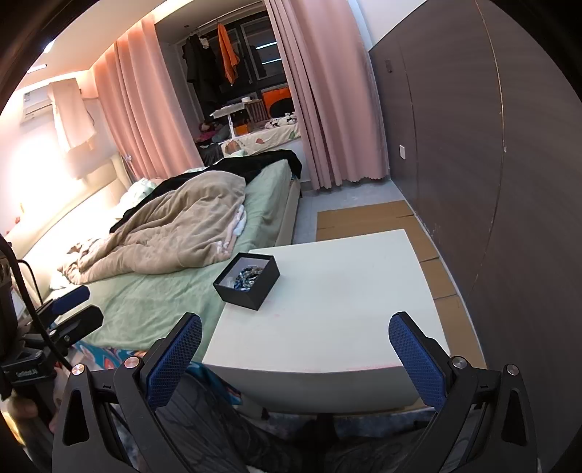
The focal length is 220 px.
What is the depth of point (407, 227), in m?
1.235
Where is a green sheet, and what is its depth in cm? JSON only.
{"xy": [142, 307], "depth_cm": 55.4}
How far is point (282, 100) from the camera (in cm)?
175.1
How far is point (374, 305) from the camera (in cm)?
38.8
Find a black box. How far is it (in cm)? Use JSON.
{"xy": [251, 299], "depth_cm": 43.5}
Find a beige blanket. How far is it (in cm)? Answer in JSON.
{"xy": [184, 229], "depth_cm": 75.8}
